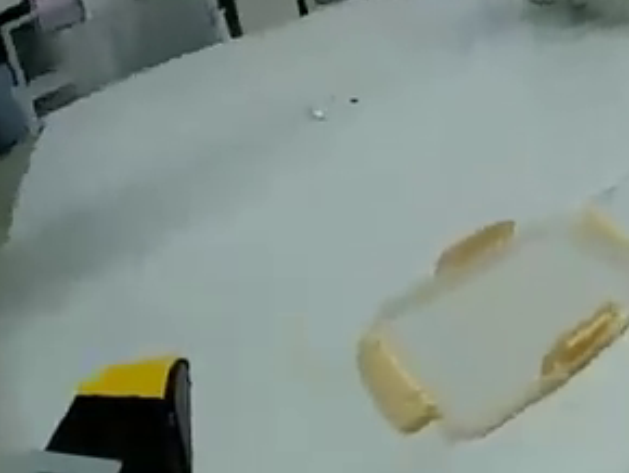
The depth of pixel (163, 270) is 38.9 cm.
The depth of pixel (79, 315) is 36.7 cm.
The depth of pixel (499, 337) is 25.2 cm.
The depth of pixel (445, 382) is 24.1 cm.
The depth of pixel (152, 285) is 37.6 cm.
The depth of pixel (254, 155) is 51.3 cm.
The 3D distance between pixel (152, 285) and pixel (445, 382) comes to 25.1 cm.
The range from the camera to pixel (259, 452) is 24.0 cm.
